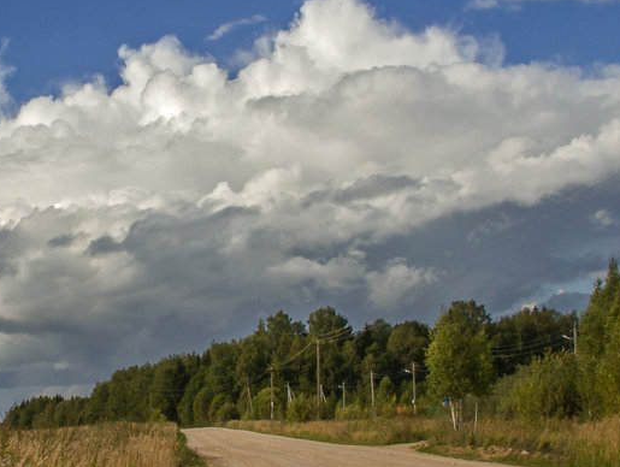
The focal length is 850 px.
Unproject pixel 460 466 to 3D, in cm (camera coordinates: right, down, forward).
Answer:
(386, 613, 2291)

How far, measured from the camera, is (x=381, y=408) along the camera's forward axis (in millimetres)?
70324

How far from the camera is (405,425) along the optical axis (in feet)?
146

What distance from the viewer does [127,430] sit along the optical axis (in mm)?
25116

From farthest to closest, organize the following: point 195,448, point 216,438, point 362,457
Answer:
point 216,438 → point 195,448 → point 362,457

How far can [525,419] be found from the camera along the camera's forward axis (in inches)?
1694

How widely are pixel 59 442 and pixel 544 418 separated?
106ft

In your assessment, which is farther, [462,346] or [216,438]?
[216,438]

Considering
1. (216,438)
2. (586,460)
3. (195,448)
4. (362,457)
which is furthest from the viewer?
(216,438)

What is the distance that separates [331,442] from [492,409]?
21138 millimetres

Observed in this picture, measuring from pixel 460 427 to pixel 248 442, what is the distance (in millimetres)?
14317

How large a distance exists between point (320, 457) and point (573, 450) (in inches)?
332

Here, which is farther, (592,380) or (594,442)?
(592,380)

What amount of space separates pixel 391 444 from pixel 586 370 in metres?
11.0

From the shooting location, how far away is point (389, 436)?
42303 millimetres

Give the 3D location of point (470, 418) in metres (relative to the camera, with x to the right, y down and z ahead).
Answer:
(10.09, 11.94, 56.32)

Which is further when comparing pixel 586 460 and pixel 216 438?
pixel 216 438

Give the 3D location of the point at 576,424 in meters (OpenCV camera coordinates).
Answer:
(9.25, 6.77, 31.43)

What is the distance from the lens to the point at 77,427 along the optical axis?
73.5 feet

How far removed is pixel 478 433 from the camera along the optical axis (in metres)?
33.5

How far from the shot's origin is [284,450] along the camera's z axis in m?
35.3

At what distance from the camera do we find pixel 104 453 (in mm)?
14116

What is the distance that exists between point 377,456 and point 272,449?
30.7 feet
